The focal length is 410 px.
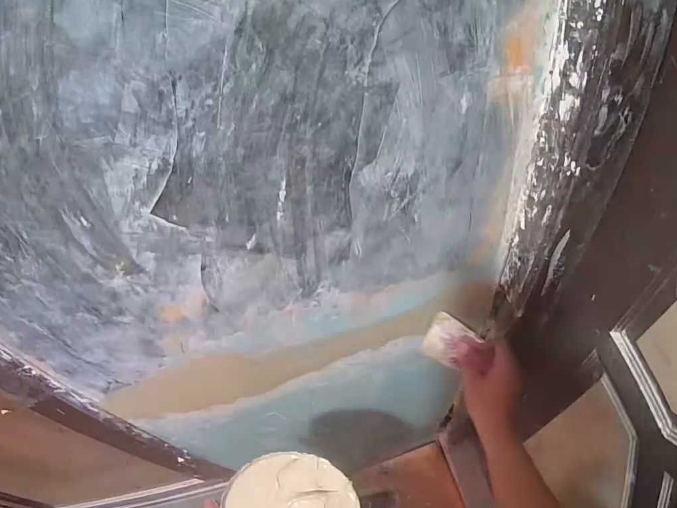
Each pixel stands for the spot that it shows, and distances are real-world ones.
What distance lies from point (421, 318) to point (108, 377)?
16.53 inches

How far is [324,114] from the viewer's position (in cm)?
27.7

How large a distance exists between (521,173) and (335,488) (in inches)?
15.09

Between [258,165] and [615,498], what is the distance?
67.9 centimetres

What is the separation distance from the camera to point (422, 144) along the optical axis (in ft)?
1.063

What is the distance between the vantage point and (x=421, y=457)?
4.301 ft

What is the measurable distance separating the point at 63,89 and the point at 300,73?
15.0 centimetres

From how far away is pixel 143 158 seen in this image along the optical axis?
25.3cm

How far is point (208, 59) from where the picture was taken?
0.221 metres

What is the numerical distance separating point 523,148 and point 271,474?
0.425 m

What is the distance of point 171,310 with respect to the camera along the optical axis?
0.379m

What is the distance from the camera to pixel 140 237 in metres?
0.301

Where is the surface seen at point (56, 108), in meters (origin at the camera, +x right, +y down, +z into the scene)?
(-0.171, -0.096, 0.199)

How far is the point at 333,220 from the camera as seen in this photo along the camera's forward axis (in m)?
0.360

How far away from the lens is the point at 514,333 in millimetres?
549

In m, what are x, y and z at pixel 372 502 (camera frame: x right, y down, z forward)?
(0.123, 0.863, 1.249)

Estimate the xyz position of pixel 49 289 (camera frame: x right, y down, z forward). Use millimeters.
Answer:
(-256, 23, 298)

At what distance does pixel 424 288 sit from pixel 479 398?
16.7cm
